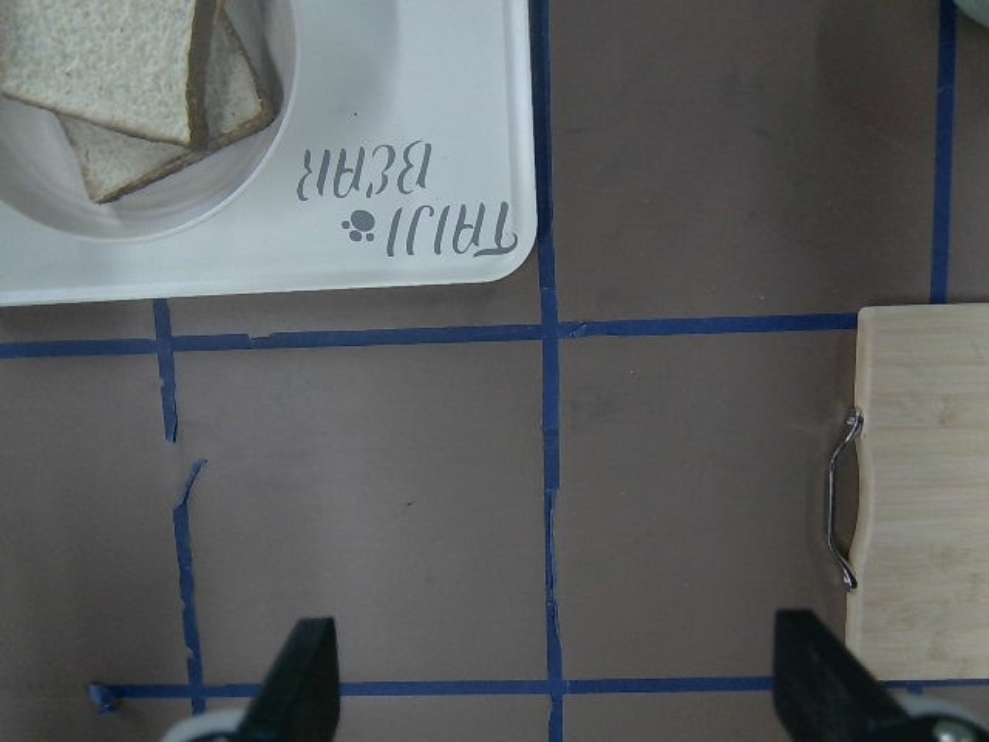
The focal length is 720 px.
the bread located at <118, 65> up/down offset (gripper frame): up 19.5 centimeters
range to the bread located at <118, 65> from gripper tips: 37.0 centimeters
